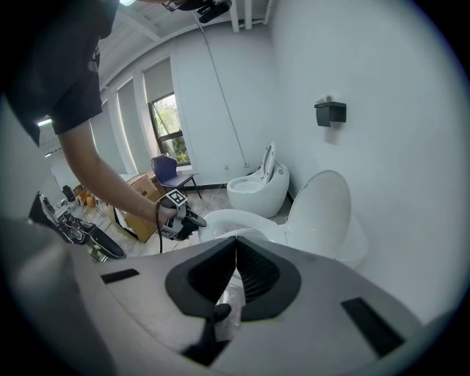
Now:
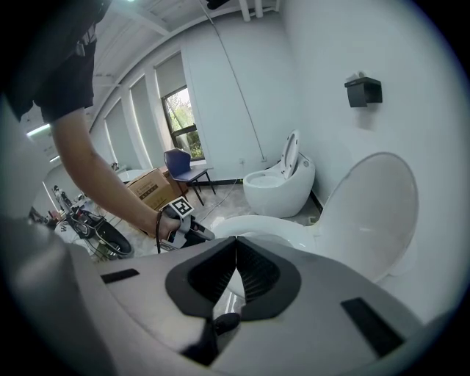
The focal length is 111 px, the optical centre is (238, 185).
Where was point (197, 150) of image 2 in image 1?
[183, 154]
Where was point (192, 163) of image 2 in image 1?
[178, 168]
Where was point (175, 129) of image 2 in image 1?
[162, 134]
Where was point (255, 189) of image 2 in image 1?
[237, 194]
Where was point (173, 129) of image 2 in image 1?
[159, 134]
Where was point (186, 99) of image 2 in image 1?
[173, 105]
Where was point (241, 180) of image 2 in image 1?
[225, 185]
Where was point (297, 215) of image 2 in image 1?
[276, 216]
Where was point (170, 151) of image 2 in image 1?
[157, 157]
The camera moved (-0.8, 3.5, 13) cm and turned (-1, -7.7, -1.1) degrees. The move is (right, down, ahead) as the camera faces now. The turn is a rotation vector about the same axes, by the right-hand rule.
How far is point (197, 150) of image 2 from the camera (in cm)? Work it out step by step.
In image 1: (183, 154)
Lens distortion: small
Without the rotation = (183, 154) rotated by (1, 7.7, 1.1) degrees = (201, 153)
Shift in x = 201 - 197 = 4 px, too small to triangulate
Depth by eye: about 217.4 cm
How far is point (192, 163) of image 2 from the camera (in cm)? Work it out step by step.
In image 1: (178, 168)
Lens distortion: small
Without the rotation = (178, 168) rotated by (1, 7.7, 1.1) degrees = (196, 166)
Shift in x = 196 - 192 = 4 px, too small to triangulate
Depth by eye: about 212.0 cm
